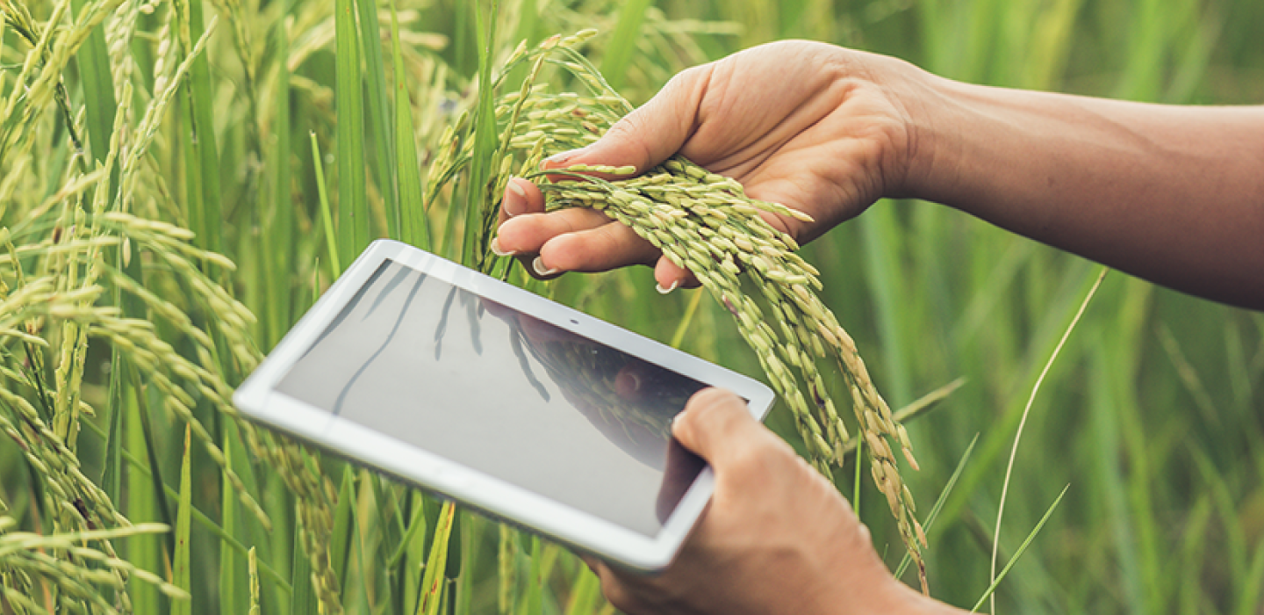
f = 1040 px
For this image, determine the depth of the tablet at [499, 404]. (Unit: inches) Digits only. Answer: 20.0
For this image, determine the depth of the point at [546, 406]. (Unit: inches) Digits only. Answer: 20.2
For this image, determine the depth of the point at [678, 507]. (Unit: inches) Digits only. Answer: 18.7
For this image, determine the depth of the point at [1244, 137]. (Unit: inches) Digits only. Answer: 29.0
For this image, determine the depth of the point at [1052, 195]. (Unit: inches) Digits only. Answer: 29.5
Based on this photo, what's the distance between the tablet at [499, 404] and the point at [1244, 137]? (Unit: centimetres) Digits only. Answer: 57.1
